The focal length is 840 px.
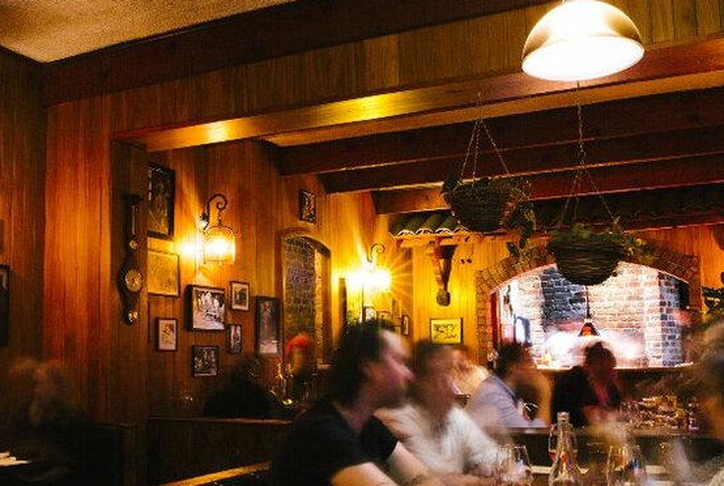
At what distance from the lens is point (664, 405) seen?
659 cm

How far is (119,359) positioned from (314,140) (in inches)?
131

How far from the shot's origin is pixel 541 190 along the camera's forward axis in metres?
9.20

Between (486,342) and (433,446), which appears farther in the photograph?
(486,342)

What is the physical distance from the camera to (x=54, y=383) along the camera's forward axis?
4.77 meters

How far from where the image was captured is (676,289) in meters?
12.4

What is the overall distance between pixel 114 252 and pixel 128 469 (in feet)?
4.69

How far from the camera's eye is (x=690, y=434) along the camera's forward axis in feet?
15.8

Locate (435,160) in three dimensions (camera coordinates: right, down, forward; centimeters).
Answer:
(72, -81, 837)

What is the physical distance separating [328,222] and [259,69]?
4.06m

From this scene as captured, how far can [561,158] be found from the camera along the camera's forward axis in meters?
8.09

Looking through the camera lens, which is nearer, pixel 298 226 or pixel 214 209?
pixel 214 209

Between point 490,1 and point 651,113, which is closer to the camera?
point 490,1

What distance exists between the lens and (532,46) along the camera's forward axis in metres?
2.96

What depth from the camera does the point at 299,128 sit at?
5449mm

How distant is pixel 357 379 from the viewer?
8.39 ft

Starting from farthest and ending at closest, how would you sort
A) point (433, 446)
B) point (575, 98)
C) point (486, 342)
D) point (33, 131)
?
point (486, 342) > point (575, 98) > point (33, 131) > point (433, 446)

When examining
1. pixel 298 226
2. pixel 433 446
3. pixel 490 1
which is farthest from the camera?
pixel 298 226

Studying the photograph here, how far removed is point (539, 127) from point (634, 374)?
5.15 meters

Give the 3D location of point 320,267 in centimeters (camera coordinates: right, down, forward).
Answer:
(-45, 26, 901)

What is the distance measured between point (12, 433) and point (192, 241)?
242cm

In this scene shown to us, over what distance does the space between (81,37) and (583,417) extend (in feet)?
14.0

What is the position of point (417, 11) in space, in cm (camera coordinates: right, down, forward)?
(30, -127, 468)
